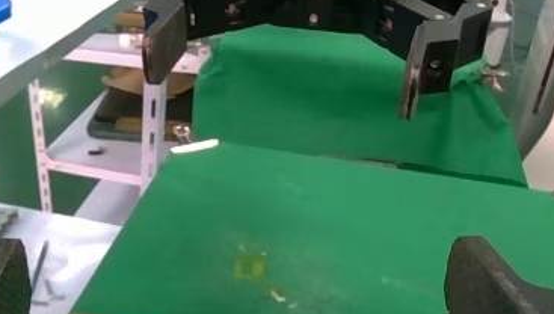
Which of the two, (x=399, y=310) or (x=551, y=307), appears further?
(x=399, y=310)

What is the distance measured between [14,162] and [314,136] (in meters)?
1.177

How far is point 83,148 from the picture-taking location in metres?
1.838

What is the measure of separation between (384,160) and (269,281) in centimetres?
81.7

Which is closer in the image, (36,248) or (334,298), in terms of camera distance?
(334,298)

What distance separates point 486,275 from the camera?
140 mm

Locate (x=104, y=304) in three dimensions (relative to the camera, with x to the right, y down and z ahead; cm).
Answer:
(-17.8, 15.2, 65.4)

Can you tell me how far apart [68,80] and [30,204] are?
821mm

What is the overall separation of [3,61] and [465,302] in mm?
414

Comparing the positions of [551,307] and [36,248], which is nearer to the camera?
[551,307]

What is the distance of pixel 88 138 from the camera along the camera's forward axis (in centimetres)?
190.3

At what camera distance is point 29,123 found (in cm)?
239.5

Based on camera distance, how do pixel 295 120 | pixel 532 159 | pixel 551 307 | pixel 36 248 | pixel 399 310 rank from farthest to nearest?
1. pixel 532 159
2. pixel 295 120
3. pixel 36 248
4. pixel 399 310
5. pixel 551 307

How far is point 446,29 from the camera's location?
268mm

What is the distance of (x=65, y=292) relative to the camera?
0.802 metres

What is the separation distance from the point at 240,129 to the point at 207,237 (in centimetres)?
71.0

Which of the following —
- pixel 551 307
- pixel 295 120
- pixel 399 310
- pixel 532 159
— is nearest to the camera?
pixel 551 307

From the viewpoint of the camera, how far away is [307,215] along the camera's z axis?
849 mm

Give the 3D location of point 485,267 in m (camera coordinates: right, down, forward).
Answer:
(0.043, 0.023, 0.142)

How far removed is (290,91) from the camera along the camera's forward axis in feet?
4.712

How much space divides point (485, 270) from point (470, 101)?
1.336 m

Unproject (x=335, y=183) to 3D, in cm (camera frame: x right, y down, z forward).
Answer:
(7.8, 3.8, 93.0)

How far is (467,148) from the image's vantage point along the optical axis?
143.7cm
